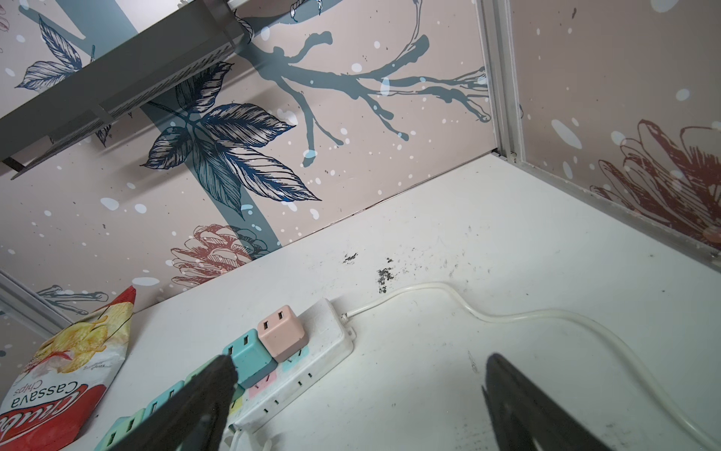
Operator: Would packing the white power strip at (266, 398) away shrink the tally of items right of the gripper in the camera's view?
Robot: no
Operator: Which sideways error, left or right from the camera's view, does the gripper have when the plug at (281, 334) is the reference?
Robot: right
